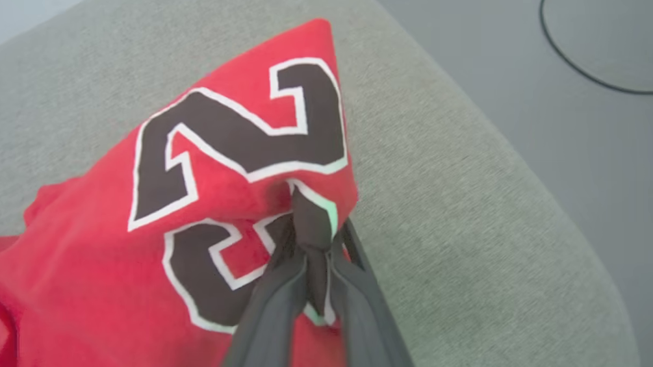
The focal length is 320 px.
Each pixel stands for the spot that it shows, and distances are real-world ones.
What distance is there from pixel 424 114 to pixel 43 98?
0.967ft

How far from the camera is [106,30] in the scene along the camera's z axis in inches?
11.10

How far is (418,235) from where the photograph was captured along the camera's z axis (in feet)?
0.626

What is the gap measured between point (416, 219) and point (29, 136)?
0.284 metres

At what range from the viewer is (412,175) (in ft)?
0.681

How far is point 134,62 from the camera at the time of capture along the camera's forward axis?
0.845 ft

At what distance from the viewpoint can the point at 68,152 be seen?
0.218 m

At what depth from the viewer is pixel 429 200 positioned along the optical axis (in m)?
0.200

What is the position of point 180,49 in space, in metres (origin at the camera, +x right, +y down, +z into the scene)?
(-0.122, -0.113, 0.264)

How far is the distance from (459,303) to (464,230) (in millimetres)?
41

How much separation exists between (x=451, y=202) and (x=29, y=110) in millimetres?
321

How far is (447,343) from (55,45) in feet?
1.285

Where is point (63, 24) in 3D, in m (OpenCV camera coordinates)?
(-0.255, -0.155, 0.295)

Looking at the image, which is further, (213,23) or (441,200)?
(213,23)

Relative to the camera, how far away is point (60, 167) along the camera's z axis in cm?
21.2

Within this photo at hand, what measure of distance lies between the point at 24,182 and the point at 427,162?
0.899 ft

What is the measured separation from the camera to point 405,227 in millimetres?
193

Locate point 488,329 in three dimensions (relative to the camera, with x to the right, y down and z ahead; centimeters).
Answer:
(8.5, 7.6, 16.7)

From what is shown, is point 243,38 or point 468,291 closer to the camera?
point 468,291

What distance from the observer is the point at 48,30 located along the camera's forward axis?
0.292 metres
